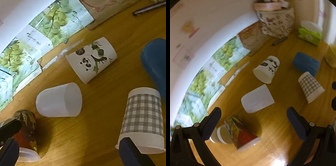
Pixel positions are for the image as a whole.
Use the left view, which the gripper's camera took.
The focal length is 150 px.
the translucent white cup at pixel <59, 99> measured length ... 4 in
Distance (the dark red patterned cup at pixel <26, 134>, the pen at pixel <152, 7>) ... 16 in
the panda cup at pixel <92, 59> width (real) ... 2 in
